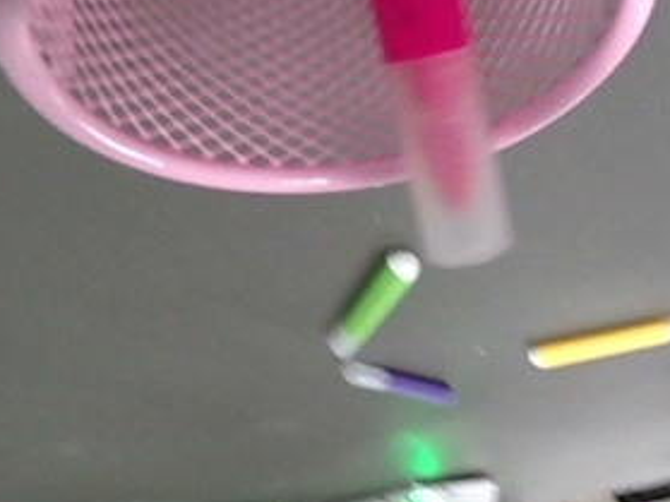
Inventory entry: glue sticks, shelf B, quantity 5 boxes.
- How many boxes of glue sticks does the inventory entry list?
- The inventory entry lists 5 boxes of glue sticks.
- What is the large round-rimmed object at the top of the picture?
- It is a pink mesh basket.
- How far from the camera would you say the hot pink marker near x=409, y=20 is?
- Approx. 13.4 cm.
- The spot near x=176, y=20 vs the point at x=104, y=270, which is nearer the lens?
- The spot near x=176, y=20.
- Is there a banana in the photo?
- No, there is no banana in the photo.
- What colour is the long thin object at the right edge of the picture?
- Yellow, with a white end
